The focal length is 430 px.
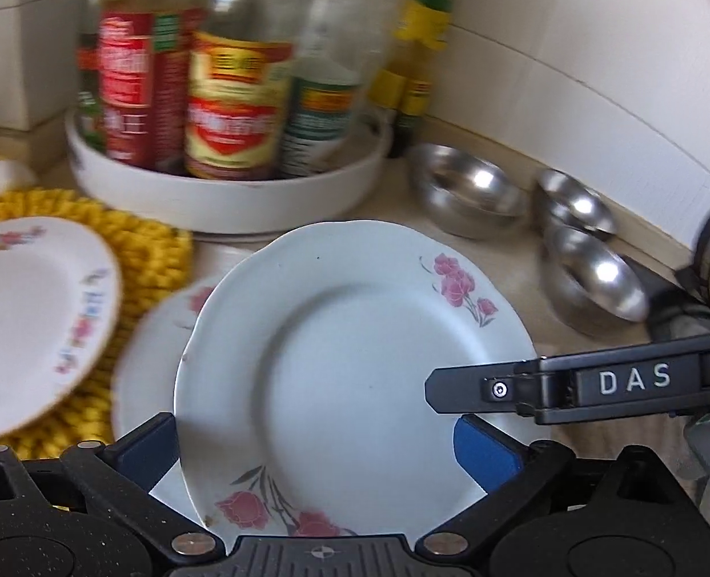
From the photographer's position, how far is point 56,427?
0.17 meters

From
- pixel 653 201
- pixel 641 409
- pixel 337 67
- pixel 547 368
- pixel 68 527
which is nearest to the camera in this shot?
pixel 68 527

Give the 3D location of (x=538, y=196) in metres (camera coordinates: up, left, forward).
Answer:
(0.098, -0.193, 0.415)

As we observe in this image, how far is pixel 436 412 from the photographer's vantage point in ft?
0.54

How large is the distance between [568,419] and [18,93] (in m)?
0.45

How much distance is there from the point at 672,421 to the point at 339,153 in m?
0.37

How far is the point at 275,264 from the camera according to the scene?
0.17m

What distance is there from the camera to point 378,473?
14.9 cm

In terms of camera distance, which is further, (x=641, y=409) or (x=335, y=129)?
(x=335, y=129)

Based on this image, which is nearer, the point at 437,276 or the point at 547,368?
the point at 547,368

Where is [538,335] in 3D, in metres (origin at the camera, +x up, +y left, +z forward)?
(-0.037, -0.152, 0.329)

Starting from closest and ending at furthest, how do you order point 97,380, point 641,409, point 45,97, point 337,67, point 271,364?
point 641,409, point 271,364, point 97,380, point 337,67, point 45,97

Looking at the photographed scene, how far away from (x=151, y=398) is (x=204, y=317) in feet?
0.25

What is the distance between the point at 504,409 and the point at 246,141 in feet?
0.70

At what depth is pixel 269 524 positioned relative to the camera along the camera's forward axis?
0.12 metres

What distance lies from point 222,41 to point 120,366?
0.18m

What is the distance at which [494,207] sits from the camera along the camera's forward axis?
391 mm

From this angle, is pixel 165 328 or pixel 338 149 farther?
pixel 338 149

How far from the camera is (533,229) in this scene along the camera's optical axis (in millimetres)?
452

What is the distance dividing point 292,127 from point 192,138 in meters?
0.07

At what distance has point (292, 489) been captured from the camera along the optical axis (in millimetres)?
137

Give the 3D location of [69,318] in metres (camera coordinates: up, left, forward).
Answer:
(-0.015, 0.160, 0.203)

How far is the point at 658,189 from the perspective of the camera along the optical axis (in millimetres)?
486
